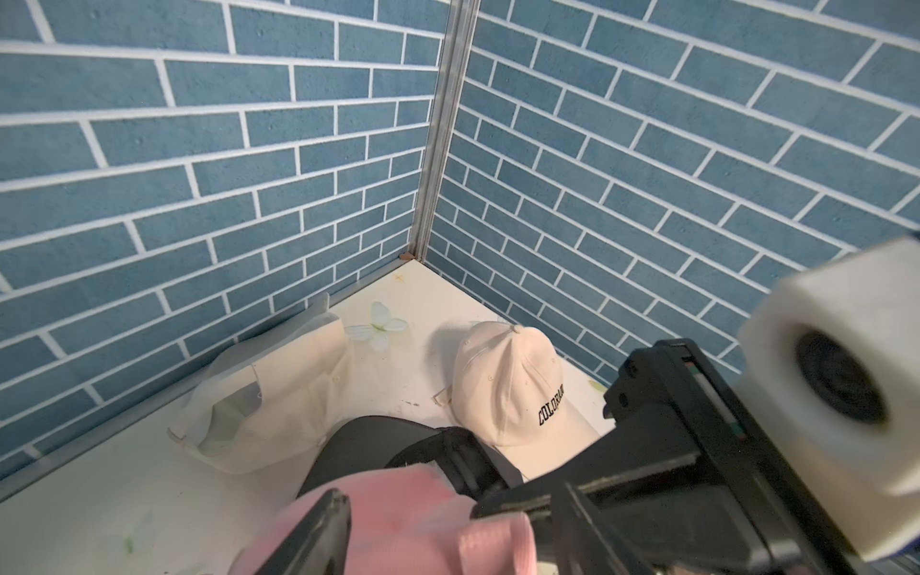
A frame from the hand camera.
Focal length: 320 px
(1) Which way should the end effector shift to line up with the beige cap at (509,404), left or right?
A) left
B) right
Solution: B
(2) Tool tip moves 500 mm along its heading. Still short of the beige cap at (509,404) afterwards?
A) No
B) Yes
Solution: A
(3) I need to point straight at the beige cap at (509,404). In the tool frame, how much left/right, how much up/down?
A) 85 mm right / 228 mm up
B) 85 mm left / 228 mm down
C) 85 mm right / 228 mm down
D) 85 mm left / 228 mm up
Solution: C
